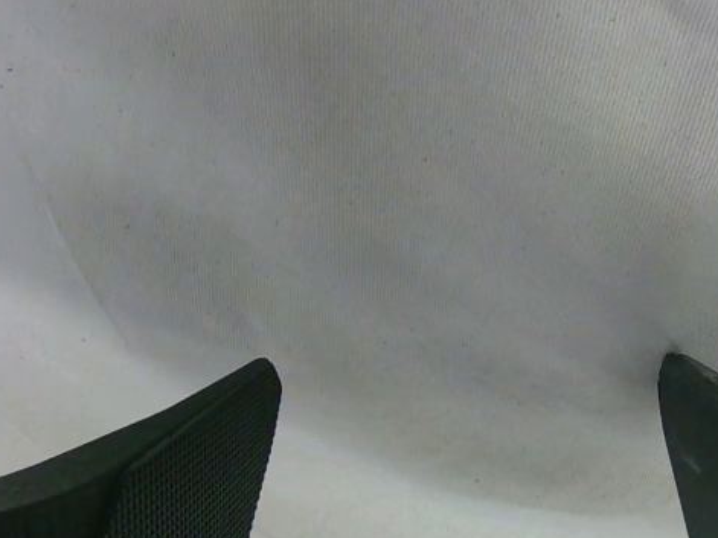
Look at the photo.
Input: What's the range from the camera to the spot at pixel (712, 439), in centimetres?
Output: Estimated at 10.8 cm.
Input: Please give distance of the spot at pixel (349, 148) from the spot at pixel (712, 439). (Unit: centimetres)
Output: About 8.5 cm.
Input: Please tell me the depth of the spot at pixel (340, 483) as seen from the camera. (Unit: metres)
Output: 0.200 m or so.
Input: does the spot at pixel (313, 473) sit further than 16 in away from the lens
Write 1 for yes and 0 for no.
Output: 0
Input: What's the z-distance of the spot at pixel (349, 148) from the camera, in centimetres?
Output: Approximately 12.8 cm.
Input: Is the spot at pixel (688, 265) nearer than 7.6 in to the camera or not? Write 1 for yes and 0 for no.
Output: 1
